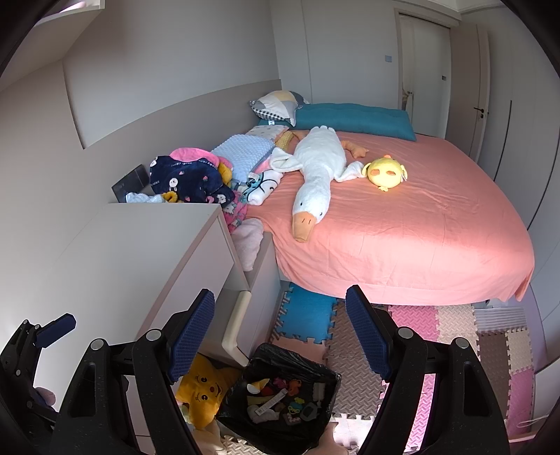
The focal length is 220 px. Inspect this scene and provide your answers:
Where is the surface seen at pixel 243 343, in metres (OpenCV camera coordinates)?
(-0.115, 0.338, 0.612)

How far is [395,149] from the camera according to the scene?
50.72 inches

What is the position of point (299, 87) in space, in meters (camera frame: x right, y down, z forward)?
(0.254, -1.896, 2.275)

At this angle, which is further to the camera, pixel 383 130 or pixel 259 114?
pixel 259 114

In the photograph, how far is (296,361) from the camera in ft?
2.19

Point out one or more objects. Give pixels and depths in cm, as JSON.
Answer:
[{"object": "pink sheet", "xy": [402, 228], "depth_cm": 73.2}, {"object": "white goose plush", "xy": [315, 174], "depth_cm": 87.6}, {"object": "yellow star plush", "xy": [203, 389], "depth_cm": 65.8}]

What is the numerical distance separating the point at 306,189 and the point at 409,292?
26.09 inches

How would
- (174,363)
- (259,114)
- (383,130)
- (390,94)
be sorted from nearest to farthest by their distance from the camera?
(174,363), (383,130), (259,114), (390,94)

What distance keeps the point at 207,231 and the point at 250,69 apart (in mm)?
1782

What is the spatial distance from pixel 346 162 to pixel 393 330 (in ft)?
3.77

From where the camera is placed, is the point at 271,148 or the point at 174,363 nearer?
the point at 174,363

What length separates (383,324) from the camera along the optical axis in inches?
3.21

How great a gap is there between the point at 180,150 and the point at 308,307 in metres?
0.92

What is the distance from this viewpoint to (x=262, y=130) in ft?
4.82

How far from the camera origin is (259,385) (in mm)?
683

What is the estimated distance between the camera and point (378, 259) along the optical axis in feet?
2.54

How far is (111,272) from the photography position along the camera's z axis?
323 millimetres

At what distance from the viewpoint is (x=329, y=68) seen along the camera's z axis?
79.38 inches
